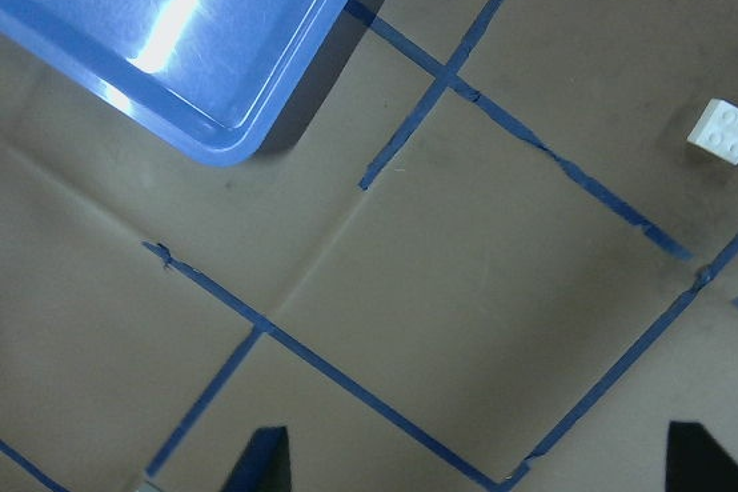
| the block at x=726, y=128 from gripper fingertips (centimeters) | 33 |
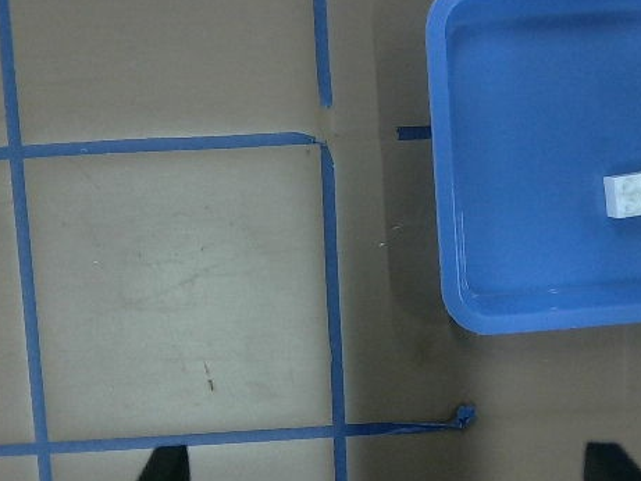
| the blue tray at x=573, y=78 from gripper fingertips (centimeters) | 42 |
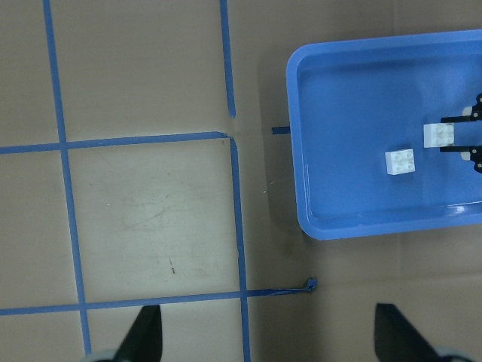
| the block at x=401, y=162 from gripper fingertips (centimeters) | 40 |
